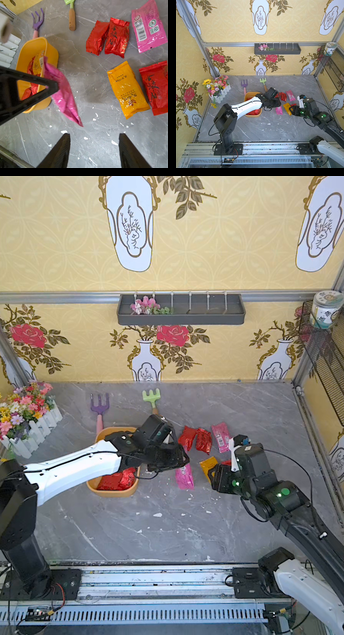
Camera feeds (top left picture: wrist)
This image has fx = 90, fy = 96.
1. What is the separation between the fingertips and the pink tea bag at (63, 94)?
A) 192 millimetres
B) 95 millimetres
B)
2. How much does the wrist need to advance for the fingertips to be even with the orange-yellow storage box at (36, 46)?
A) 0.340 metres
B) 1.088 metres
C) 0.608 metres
A)
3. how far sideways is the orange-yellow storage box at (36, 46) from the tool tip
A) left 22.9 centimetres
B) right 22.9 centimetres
A)
